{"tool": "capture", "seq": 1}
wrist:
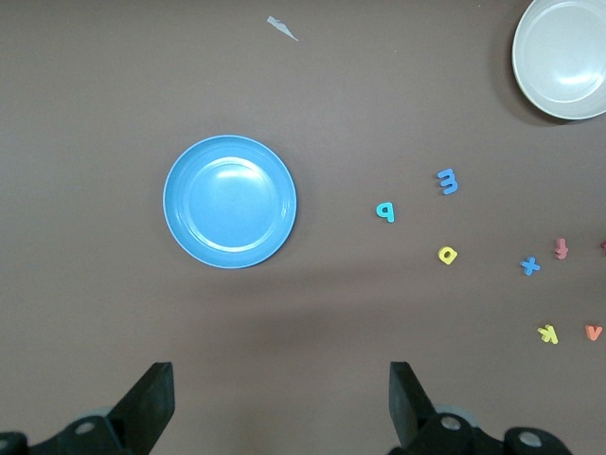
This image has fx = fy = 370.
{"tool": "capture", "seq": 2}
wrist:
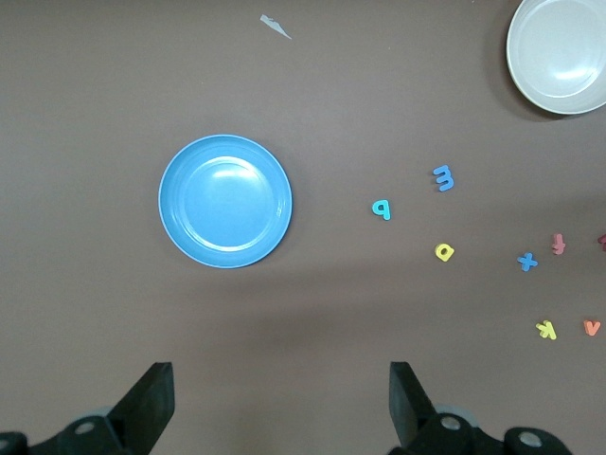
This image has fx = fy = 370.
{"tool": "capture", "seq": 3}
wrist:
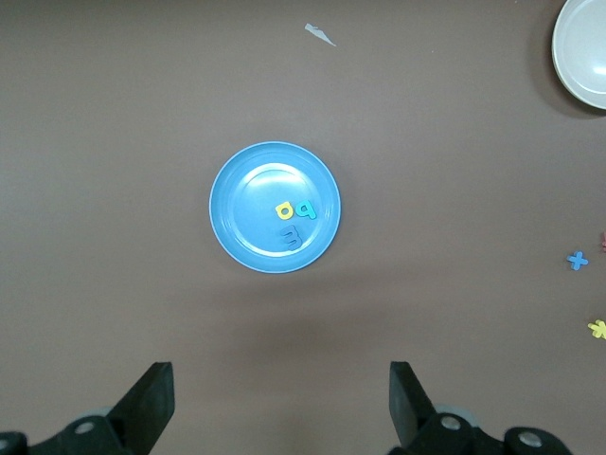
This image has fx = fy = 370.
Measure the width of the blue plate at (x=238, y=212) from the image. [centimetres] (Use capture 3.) 19.8 centimetres
